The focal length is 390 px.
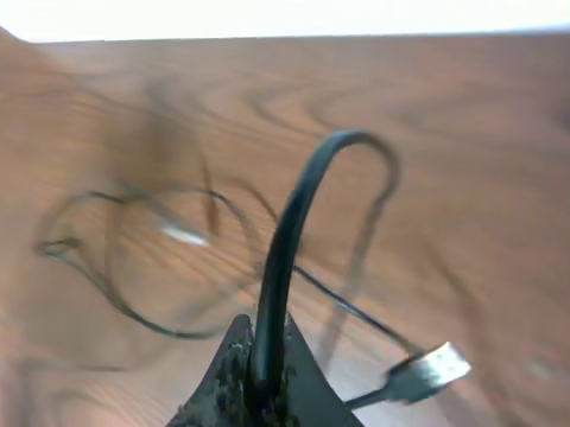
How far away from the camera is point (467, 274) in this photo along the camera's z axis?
350 mm

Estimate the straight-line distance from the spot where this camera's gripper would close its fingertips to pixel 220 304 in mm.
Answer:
356

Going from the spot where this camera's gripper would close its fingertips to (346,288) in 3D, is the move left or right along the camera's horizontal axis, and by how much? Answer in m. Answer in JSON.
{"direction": "right", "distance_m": 0.068}

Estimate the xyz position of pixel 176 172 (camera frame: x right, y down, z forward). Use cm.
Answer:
(-15.2, -5.7, 52.6)

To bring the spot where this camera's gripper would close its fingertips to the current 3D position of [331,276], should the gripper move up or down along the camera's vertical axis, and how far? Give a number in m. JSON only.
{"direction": "down", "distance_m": 0.030}

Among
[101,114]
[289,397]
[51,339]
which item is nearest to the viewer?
[289,397]

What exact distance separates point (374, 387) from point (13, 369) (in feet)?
1.737

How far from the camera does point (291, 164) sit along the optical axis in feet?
1.497

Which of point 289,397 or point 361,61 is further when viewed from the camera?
point 361,61

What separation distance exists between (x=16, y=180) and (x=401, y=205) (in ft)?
2.288

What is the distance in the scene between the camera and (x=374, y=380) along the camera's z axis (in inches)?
13.90

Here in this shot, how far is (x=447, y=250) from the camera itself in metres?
0.363

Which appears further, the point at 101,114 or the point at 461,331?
the point at 101,114

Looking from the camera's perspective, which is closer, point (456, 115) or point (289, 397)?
point (289, 397)

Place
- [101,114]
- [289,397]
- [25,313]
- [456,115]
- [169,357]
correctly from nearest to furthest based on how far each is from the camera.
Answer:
[289,397]
[456,115]
[169,357]
[25,313]
[101,114]

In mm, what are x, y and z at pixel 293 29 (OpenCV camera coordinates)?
(11, -242, 504)

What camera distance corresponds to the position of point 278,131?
1.568ft

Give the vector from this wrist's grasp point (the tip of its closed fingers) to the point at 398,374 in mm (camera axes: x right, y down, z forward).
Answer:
(107, 107, 253)

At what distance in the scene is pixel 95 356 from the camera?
1.599 ft

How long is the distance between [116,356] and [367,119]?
42.1cm

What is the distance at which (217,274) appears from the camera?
0.451 meters

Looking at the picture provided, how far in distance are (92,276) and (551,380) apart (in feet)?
1.741

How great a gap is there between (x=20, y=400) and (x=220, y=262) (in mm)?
373

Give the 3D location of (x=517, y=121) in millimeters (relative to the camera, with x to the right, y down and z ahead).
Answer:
(214, -85, 373)

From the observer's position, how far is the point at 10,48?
0.835m

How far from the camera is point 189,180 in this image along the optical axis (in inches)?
20.14
